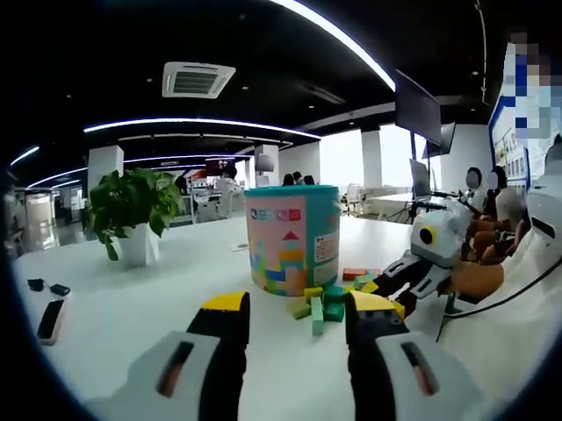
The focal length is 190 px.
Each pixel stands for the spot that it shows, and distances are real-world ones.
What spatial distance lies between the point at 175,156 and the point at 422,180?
7.163 m

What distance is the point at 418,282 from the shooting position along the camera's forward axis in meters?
0.202

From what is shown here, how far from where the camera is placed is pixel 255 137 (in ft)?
18.664

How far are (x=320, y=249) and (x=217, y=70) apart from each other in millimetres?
2530

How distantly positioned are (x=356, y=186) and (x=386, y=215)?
7.610ft

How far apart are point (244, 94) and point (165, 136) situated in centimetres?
315.3

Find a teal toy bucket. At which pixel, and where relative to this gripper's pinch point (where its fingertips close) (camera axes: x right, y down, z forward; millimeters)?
(291, 237), offset (1, -11, 185)

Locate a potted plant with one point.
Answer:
(132, 210)

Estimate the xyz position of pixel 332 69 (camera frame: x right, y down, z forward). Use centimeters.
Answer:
(66.9, -243.8, 238.2)

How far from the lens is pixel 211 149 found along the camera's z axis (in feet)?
20.710

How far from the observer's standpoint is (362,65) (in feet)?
7.063

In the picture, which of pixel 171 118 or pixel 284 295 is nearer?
pixel 284 295

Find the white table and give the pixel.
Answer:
[132,298]

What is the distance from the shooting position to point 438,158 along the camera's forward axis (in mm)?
3368

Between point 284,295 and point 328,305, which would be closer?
point 328,305

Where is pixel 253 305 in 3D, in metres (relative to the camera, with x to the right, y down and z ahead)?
(-0.071, 0.166, 0.300)

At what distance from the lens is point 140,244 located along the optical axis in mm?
401

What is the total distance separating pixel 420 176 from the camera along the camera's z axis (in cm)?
96.0

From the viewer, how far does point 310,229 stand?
31.0 centimetres

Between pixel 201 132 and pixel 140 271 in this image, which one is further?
pixel 201 132
